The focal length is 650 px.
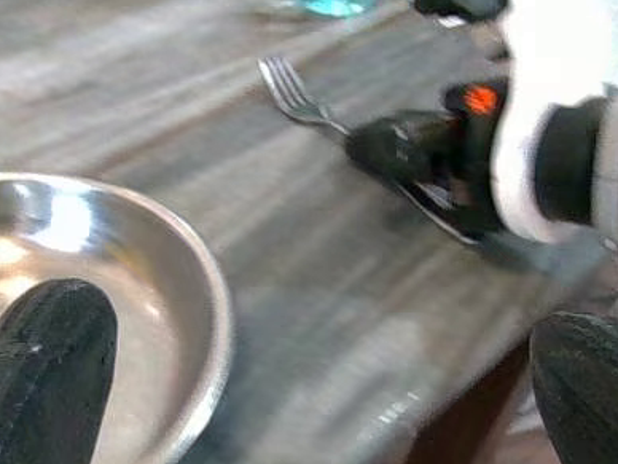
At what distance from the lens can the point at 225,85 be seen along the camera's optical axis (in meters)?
0.394

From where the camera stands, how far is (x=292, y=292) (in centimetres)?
26.5

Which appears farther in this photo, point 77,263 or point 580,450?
point 77,263

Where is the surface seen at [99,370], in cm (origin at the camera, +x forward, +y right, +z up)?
(9.1, -3.0, -2.0)

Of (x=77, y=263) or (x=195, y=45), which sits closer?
(x=77, y=263)

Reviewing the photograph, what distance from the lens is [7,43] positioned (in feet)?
1.343

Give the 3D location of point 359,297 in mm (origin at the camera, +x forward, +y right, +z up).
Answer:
(268, 21, -28)

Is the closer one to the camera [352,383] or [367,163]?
[352,383]

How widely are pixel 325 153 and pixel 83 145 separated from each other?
12.5 centimetres

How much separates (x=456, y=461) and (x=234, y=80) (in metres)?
0.393

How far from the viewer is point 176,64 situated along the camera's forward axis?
410 mm

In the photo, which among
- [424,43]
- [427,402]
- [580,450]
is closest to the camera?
[580,450]

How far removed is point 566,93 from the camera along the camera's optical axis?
0.243 metres

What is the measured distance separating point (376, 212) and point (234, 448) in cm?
14.4

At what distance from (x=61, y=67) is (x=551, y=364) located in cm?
36.8

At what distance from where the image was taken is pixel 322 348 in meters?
0.244

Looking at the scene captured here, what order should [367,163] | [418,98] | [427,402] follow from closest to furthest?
[427,402] < [367,163] < [418,98]

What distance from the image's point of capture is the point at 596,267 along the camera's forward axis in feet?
1.000

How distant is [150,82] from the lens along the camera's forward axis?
1.274 ft

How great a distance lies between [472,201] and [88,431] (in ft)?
0.707

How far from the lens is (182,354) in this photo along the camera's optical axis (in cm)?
22.1

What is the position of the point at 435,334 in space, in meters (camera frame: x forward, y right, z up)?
(0.258, 0.051, -0.041)

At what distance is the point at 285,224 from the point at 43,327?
0.726 ft
